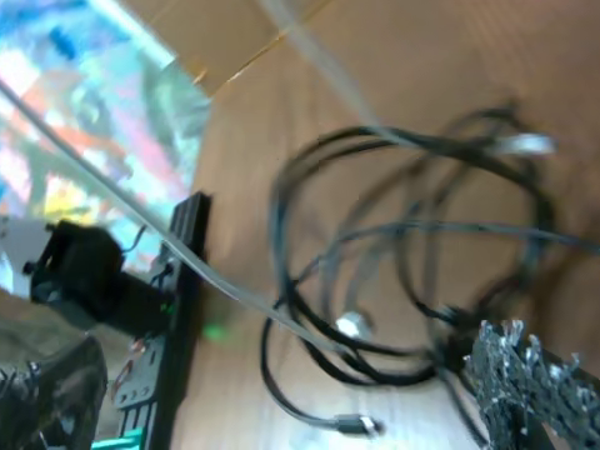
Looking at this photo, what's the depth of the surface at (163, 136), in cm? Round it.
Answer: 96
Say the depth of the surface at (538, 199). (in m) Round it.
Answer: 0.29
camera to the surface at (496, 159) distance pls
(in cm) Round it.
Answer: 33
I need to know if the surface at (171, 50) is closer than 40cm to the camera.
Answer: No
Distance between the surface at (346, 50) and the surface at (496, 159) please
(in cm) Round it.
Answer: 34
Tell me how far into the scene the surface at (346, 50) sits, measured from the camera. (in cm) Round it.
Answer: 59
